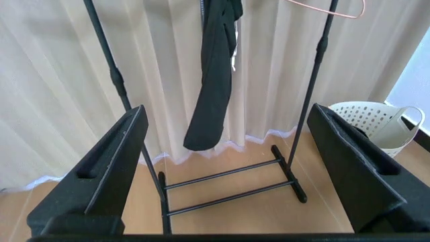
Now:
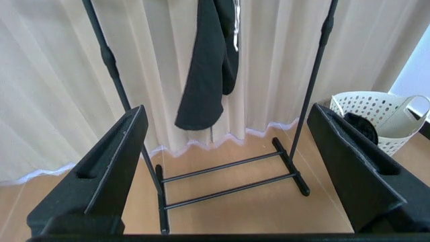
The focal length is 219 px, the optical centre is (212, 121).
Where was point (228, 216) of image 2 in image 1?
[229, 223]
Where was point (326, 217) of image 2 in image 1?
[323, 224]
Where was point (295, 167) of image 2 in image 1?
[293, 175]
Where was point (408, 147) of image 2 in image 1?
[401, 157]
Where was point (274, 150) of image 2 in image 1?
[273, 158]
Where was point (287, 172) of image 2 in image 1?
[285, 179]
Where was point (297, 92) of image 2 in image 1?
[296, 102]
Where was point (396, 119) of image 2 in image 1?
[390, 129]
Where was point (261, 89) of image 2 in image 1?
[260, 99]
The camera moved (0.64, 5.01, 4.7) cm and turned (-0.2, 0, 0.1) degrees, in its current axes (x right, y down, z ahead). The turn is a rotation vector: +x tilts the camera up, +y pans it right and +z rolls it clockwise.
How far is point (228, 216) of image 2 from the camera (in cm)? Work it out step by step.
In image 1: (229, 223)
Lens distortion: small
Without the rotation = (229, 223) rotated by (0.2, 0, -0.1) degrees = (229, 222)
Parallax in y = 222 - 216 = 6 px, too small to triangulate
Depth by eye ≈ 112.6 cm
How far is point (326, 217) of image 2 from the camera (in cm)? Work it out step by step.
In image 1: (323, 224)
Lens distortion: small
Without the rotation = (323, 224) rotated by (0.2, 0, -0.1) degrees = (323, 223)
Parallax in y = 223 - 217 = 6 px, too small to triangulate
Depth by eye ≈ 108.9 cm
